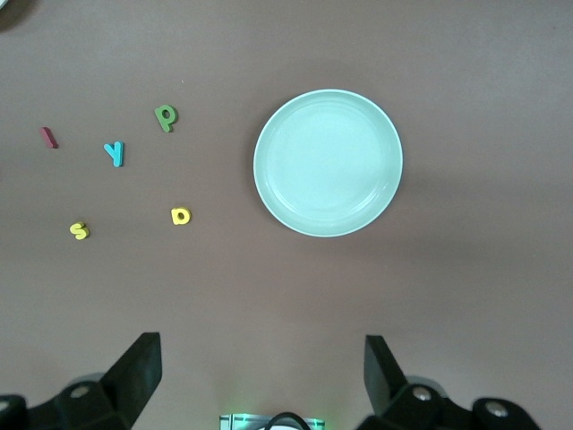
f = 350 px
(1) distance left right from fingers to the blue plate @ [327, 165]?
A. 2.6 inches to the left
B. 2.6 inches to the right
Solution: B. 2.6 inches to the right
(2) Looking at this wrist-camera photo, should the end effector go up or down to be pointed right at the blue plate?
A. up
B. down
Solution: A. up
(3) Guess how far the blue plate is from the lens.
A. 18.9 inches
B. 36.1 inches
C. 9.9 inches
Solution: A. 18.9 inches
